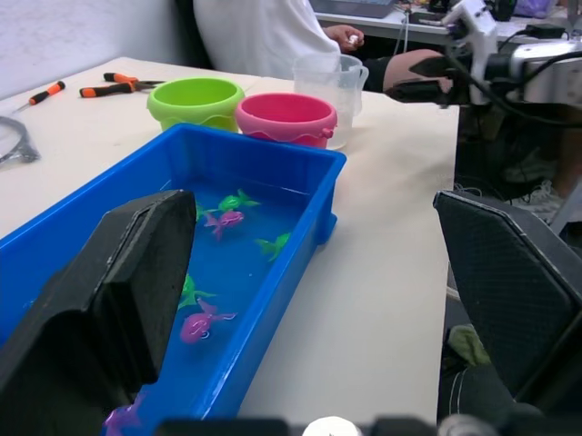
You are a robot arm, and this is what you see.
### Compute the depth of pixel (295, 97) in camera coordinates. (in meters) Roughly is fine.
0.43 m or so.

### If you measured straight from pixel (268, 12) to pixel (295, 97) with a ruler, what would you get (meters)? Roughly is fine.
About 0.53 m, straight-line.

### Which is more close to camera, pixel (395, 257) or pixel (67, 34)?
Pixel (395, 257), it seems.

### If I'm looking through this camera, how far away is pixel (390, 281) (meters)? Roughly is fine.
Depth: 0.31 m.

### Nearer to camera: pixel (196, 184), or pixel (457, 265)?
Pixel (457, 265), I think.

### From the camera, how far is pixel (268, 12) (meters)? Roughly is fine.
Estimated at 0.83 m.

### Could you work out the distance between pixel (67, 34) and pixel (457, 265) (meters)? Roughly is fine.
Around 0.88 m, point to point.

